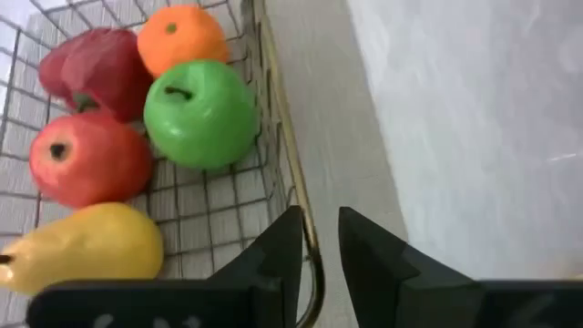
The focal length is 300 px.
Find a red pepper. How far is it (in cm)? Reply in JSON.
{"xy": [96, 63], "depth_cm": 20.9}
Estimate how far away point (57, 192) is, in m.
0.187
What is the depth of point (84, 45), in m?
0.217
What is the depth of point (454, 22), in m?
0.283
